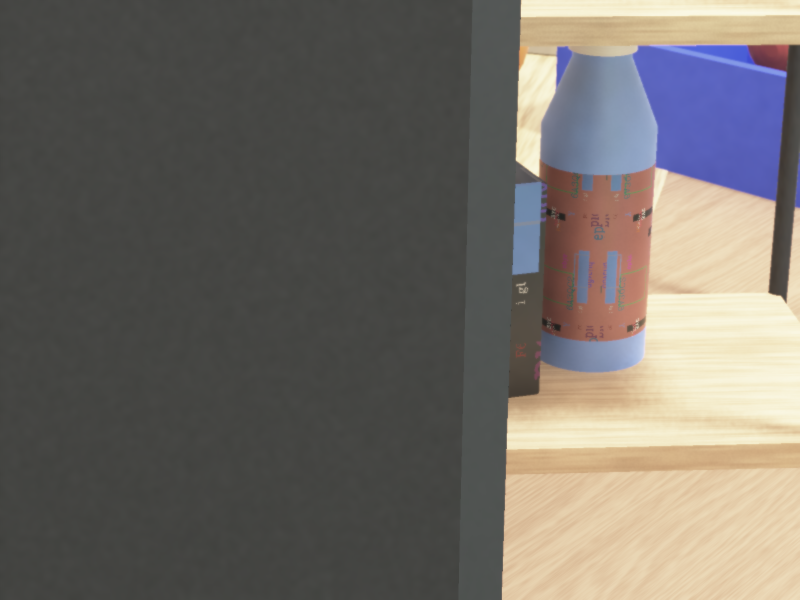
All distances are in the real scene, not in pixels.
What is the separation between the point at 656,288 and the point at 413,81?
23.17 inches

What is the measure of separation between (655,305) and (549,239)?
0.367 ft

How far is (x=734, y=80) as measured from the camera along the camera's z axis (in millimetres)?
1153

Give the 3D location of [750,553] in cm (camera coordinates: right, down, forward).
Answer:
(13.4, 9.7, 74.7)

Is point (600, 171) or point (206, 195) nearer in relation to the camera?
point (206, 195)

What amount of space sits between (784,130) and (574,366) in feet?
0.551

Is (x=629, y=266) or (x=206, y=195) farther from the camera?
(x=629, y=266)

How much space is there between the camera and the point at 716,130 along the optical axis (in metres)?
1.172

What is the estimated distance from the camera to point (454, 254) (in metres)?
0.451

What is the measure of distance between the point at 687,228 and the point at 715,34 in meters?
0.366

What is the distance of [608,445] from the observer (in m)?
0.810

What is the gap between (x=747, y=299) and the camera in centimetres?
97.0

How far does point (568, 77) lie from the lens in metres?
0.853

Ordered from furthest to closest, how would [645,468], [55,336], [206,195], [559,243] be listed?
1. [559,243]
2. [645,468]
3. [55,336]
4. [206,195]

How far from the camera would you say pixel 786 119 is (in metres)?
0.944

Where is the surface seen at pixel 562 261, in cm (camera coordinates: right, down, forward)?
(7.2, -1.7, 86.8)

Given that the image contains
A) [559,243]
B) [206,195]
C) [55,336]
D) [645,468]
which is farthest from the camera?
[559,243]

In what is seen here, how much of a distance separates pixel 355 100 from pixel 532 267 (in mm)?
386

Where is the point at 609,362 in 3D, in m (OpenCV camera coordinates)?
(0.094, 0.028, 0.881)

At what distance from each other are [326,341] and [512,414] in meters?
0.364

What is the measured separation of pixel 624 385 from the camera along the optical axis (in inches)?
34.18

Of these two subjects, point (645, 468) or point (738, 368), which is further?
point (738, 368)

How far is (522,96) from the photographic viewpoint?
1369 millimetres
